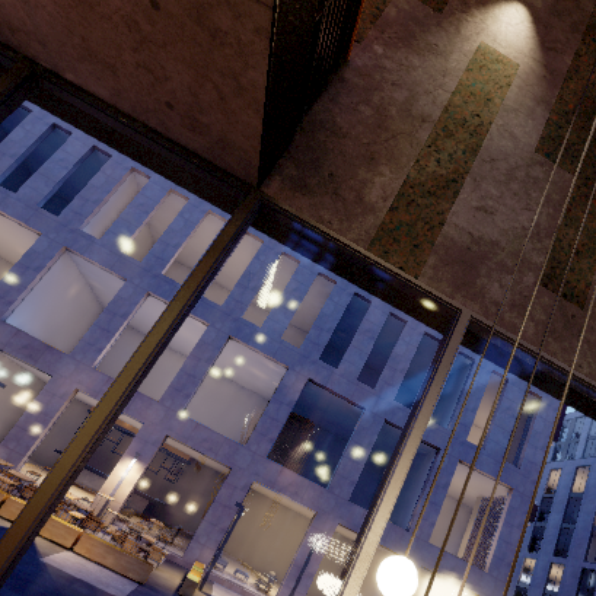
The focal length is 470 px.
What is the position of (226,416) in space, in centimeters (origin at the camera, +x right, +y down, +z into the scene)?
(-411, 711, 2753)

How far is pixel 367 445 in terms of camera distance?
20.0m

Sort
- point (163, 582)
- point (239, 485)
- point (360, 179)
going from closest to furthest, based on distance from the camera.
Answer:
point (360, 179) → point (163, 582) → point (239, 485)

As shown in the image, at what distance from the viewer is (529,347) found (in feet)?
12.4

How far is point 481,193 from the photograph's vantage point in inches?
172

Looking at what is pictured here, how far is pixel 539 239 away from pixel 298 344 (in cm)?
2605

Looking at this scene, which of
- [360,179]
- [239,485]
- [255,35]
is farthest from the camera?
[239,485]

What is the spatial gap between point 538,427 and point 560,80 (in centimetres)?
2059

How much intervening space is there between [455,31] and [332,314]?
17568 millimetres

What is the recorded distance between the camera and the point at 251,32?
2865 mm

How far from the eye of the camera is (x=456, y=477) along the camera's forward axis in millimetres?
22770

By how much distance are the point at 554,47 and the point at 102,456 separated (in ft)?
88.7

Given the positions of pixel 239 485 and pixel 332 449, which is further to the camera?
pixel 332 449

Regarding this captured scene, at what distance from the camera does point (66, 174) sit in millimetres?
23421

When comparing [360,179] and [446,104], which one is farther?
[446,104]

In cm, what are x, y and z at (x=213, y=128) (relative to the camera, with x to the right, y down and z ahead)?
(-59, -120, 371)

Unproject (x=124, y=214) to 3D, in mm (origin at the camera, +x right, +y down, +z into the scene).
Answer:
(-7700, -3562, 22951)

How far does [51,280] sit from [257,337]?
30.7 feet

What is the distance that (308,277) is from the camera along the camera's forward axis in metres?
23.0

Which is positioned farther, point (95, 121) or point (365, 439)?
point (365, 439)

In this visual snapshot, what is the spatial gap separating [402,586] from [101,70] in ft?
13.0

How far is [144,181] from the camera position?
969 inches

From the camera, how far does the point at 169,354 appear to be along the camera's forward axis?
93.9 feet
